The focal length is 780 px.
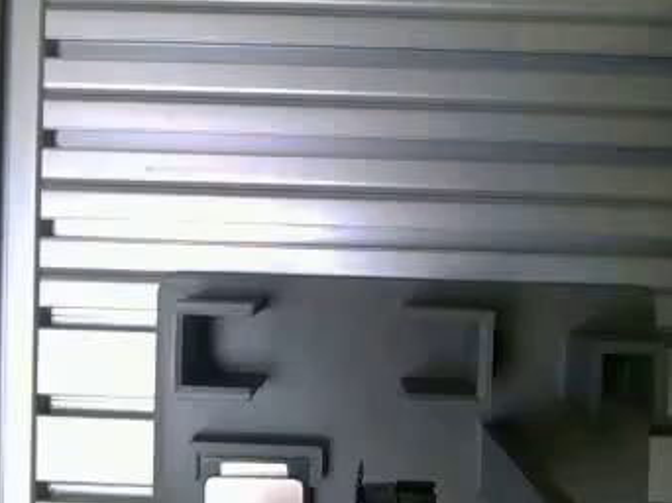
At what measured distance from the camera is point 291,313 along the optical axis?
339 millimetres

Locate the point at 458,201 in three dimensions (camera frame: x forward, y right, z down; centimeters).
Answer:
(34.4, 5.4, -2.2)

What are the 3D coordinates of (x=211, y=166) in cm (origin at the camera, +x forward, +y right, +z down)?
(34.5, -5.5, -3.7)

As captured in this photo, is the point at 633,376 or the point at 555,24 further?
the point at 555,24

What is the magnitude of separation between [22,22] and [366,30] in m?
0.15

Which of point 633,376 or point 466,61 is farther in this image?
point 466,61

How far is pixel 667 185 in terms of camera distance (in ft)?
1.12

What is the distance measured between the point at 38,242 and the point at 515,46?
22.8 cm

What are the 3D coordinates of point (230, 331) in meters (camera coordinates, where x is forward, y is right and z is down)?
(0.339, -0.046, 0.035)

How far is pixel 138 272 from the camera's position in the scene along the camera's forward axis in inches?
13.63

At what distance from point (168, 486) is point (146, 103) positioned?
16.9 centimetres

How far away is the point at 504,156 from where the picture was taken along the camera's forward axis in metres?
0.34

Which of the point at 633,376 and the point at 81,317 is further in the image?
the point at 81,317

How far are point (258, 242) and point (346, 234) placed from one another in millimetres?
39

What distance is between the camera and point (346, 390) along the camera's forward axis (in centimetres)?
33.7

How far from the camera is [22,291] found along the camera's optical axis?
34.6 centimetres

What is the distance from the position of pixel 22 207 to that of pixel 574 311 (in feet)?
0.81

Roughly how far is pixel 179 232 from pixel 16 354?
3.62 inches

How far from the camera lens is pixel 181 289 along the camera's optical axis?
1.118 feet

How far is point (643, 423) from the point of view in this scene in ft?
1.11

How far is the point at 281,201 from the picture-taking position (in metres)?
0.34
